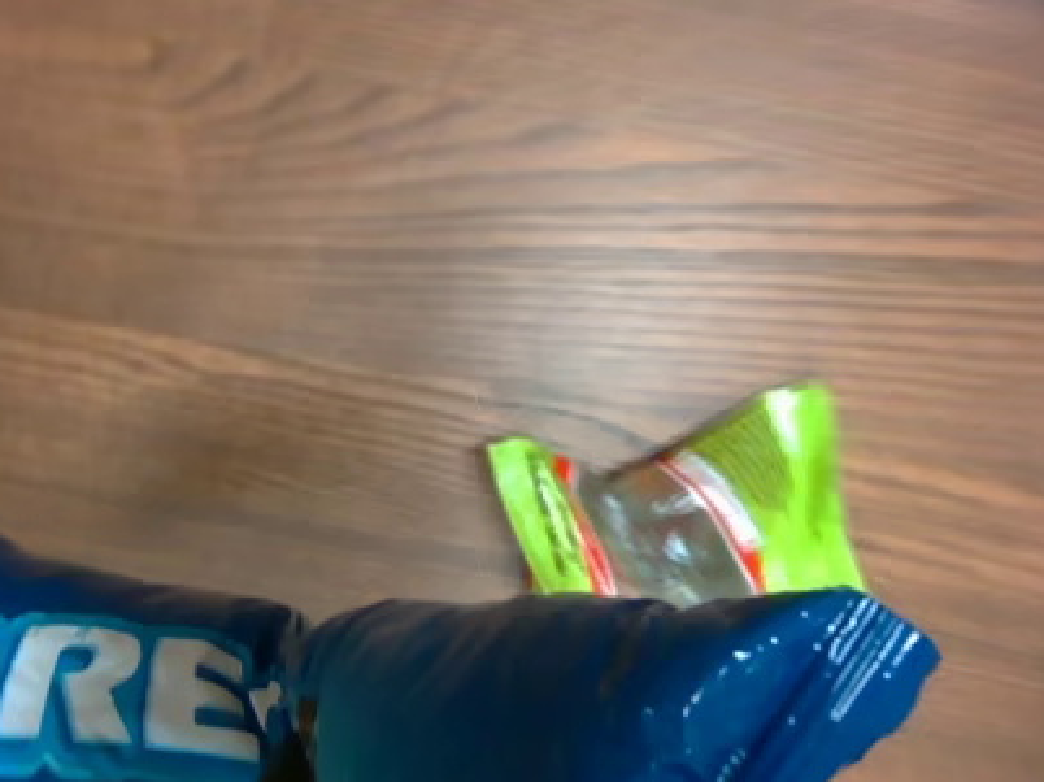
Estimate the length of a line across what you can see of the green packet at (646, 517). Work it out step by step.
True size ≈ 13.7 cm
Endpoints: (519, 539), (836, 485)
Size in the image = √((836 − 519)² + (539 − 485)²) = 322 px
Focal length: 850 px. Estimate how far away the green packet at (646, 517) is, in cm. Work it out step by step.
Distance = focal length × true size ÷ size in the image = 850 × 13.7 ÷ 322 = 36.2 cm
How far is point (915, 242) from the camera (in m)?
0.375
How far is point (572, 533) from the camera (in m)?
0.337
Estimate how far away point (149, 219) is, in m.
0.367
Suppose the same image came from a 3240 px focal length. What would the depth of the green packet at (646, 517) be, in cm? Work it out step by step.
Distance = focal length × true size ÷ size in the image = 3240 × 13.7 ÷ 322 = 137.9 cm
